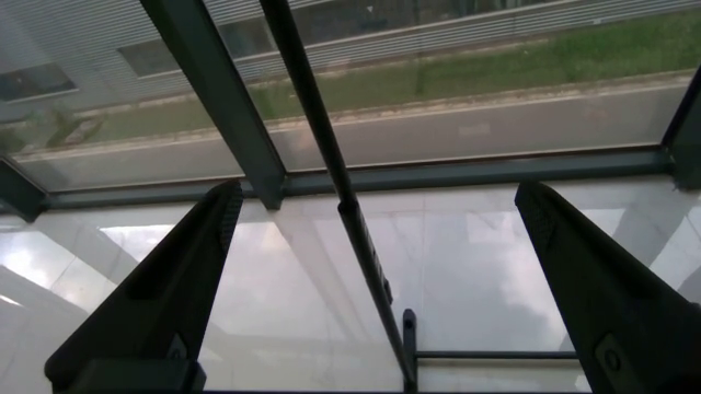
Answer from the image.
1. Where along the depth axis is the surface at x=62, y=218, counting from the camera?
1445 mm
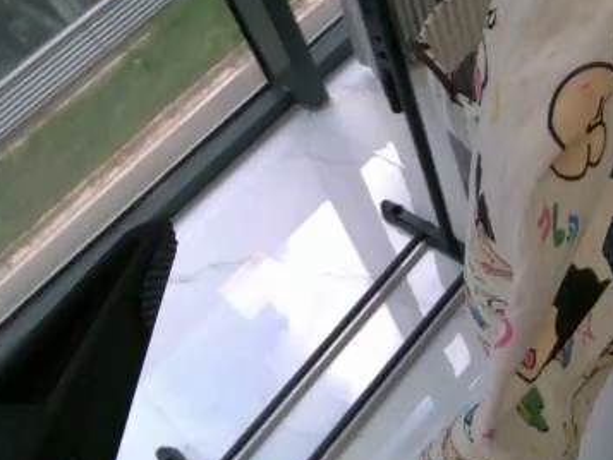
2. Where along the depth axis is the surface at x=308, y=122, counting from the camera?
1062 mm
